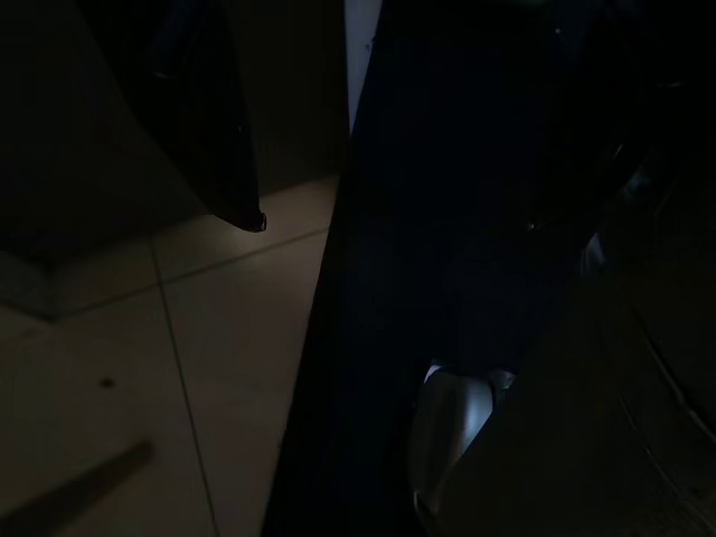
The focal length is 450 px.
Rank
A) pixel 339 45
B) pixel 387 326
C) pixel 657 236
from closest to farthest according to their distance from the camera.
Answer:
pixel 657 236 → pixel 339 45 → pixel 387 326

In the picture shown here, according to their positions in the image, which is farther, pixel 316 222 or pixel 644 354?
pixel 316 222

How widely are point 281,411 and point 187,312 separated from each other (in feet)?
0.681

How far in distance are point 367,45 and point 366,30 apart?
32 mm

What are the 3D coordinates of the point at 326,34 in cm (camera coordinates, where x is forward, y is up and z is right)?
(46.9, 25.8, -3.4)

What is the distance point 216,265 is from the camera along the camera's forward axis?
2.287 ft

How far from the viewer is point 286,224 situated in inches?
28.33

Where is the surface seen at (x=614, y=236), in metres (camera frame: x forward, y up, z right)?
(0.103, 0.009, 0.060)

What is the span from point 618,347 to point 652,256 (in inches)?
1.16

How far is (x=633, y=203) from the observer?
0.311ft

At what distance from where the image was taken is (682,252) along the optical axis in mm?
84

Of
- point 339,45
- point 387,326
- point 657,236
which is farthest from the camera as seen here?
point 387,326

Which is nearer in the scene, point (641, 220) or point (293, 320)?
point (641, 220)

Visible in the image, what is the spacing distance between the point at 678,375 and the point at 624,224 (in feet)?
0.112

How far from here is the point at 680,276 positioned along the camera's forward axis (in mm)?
86

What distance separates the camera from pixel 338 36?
478mm

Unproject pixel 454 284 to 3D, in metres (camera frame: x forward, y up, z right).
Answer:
(0.678, -0.013, 0.147)

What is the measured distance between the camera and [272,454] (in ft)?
1.963

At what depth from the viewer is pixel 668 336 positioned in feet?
0.301

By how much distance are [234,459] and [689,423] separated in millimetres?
586

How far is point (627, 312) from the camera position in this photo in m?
0.103

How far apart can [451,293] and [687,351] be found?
0.589 meters
